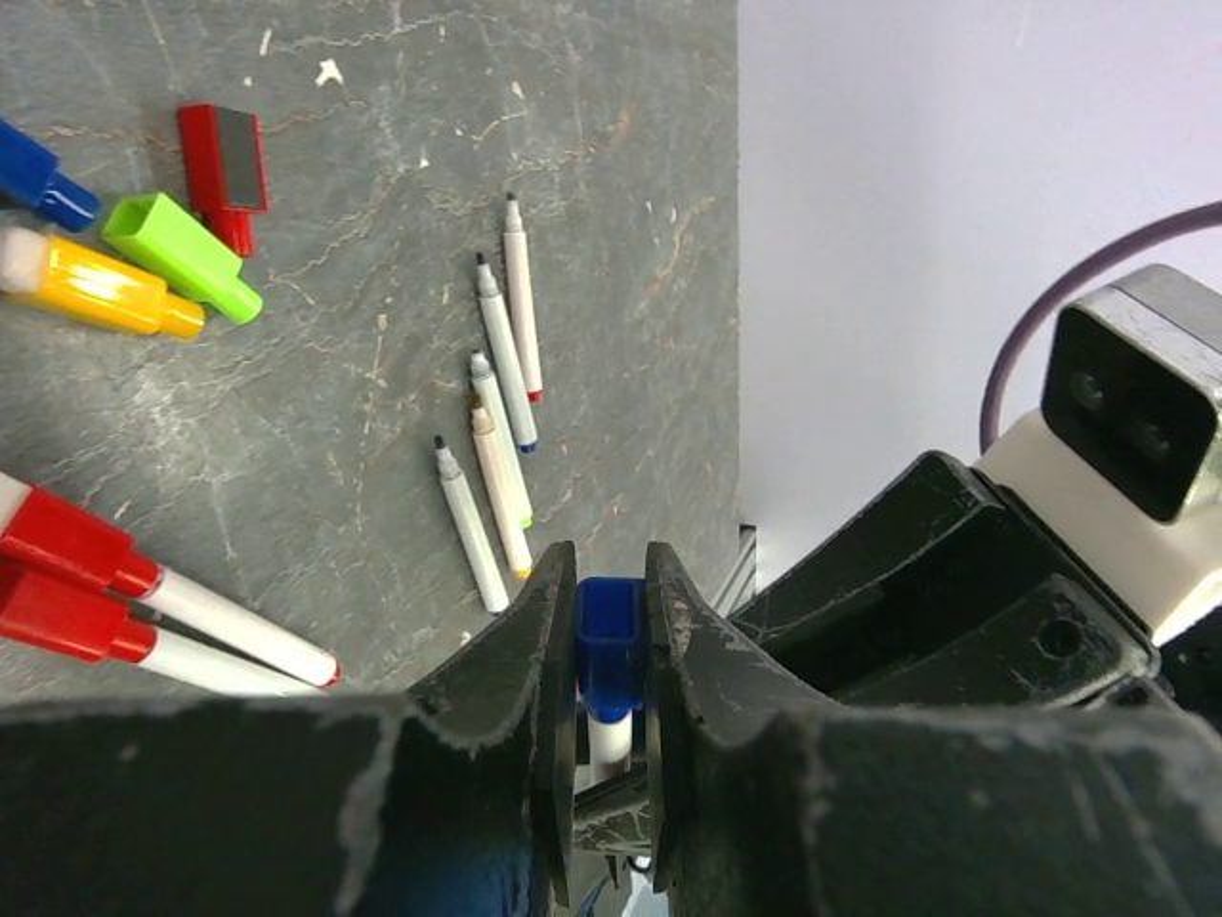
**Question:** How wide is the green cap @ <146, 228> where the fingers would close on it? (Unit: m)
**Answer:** 0.014

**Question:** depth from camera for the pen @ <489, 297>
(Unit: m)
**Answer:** 0.288

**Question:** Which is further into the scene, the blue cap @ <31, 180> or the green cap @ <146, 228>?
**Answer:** green cap

